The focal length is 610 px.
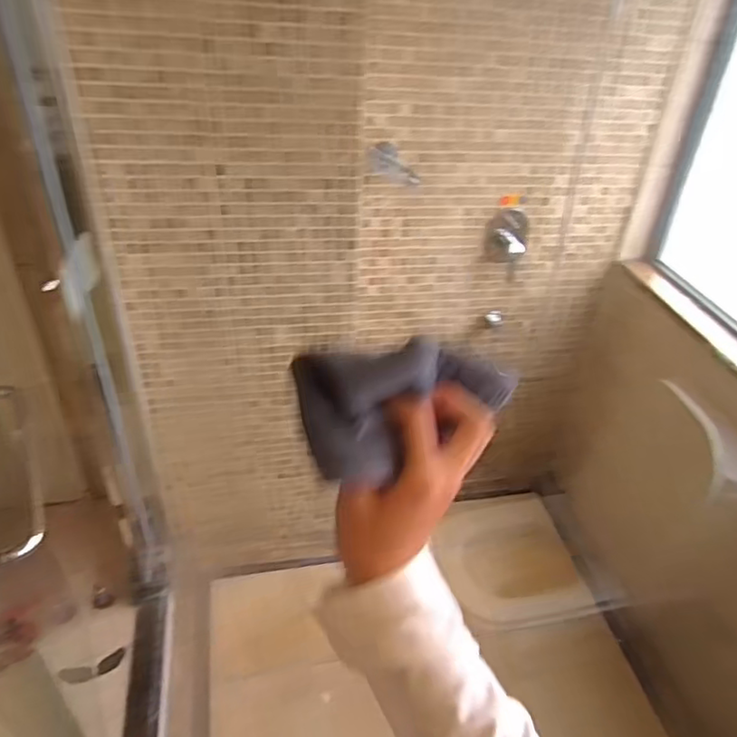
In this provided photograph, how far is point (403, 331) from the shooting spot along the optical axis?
1.673 meters

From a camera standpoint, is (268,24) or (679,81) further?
(679,81)

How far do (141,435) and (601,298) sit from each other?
1288mm

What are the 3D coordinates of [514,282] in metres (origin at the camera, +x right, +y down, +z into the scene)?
(0.397, -0.227, 1.640)

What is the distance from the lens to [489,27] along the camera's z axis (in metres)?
1.361

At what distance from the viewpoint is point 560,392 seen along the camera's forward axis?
188.3 cm

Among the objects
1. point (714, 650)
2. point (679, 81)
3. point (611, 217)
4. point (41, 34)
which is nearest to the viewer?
point (41, 34)

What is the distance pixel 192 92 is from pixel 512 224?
32.05 inches

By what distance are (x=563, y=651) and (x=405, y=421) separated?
1.426 meters

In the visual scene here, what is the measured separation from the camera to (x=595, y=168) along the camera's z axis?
151.7 centimetres

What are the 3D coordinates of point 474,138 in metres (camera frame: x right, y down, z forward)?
(0.257, -0.539, 1.473)

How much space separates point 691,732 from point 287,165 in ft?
5.382

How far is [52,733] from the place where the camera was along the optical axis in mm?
1426

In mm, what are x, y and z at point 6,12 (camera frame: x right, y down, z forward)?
(-559, -551, 1029)

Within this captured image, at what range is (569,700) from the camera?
1.466 metres

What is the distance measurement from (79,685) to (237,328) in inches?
37.37

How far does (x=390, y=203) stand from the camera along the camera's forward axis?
1497 millimetres

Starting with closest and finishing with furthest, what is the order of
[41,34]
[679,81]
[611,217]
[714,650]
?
1. [41,34]
2. [714,650]
3. [679,81]
4. [611,217]

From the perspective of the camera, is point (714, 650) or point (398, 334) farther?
point (398, 334)

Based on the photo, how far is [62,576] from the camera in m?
1.600

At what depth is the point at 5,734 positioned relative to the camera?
1436 mm

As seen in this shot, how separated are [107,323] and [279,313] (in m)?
0.367
